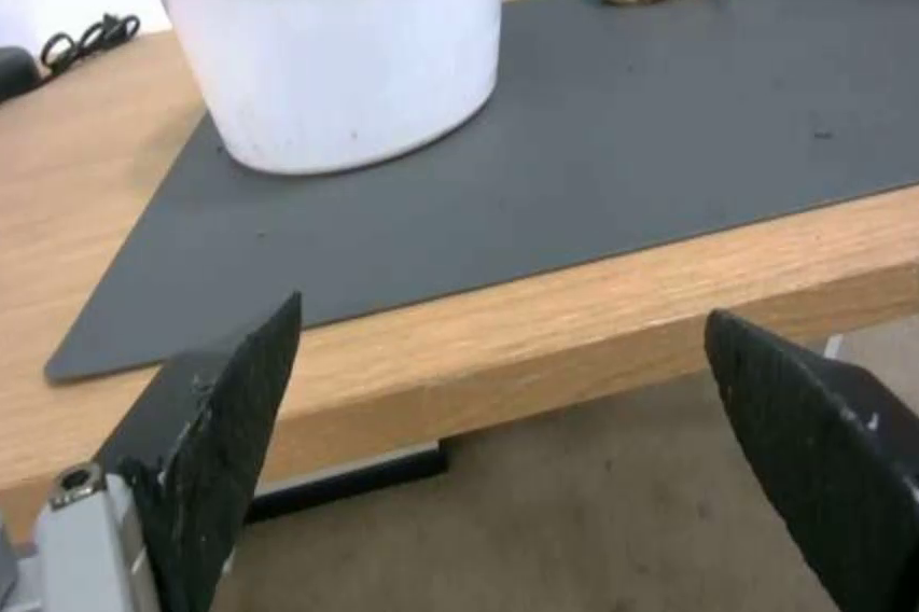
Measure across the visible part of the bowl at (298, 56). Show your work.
Actual size: about 17.8 cm
Edges: (185, 56), (498, 56)
Size in the image = 498 - 185 = 313 px
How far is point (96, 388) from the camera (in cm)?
20.3
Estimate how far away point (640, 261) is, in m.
0.21
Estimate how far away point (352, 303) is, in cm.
21.7
